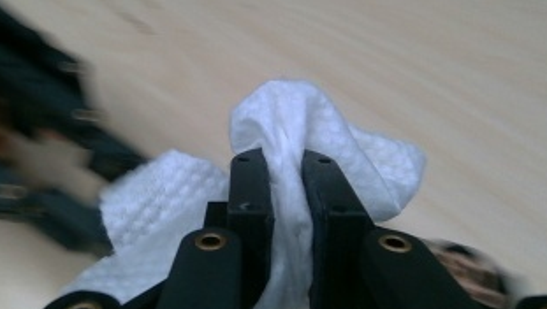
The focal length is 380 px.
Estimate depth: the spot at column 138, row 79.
roughly 24.9 centimetres
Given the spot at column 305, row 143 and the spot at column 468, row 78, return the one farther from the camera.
the spot at column 468, row 78
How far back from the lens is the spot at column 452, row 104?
roughly 24.0 centimetres
